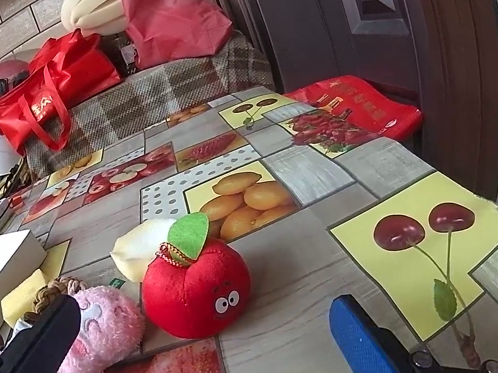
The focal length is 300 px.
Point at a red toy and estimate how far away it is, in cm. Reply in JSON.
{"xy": [190, 297], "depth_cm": 15.8}
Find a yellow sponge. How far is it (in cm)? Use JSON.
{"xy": [16, 302], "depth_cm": 22.9}
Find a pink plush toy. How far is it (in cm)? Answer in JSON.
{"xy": [110, 335], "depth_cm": 16.7}
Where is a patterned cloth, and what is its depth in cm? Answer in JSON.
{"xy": [150, 95], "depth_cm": 71.8}
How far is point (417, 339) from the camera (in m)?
0.116
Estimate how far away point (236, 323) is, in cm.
17.7
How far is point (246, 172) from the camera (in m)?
0.332
